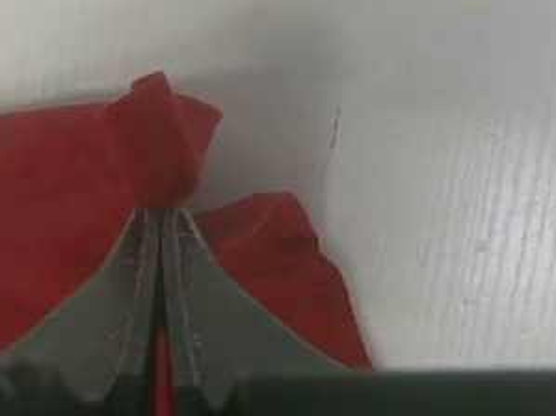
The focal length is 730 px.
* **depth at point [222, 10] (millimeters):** 247
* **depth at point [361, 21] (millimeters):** 240
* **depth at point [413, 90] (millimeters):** 240
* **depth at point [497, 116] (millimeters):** 237
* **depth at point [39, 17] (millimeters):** 258
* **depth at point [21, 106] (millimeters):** 264
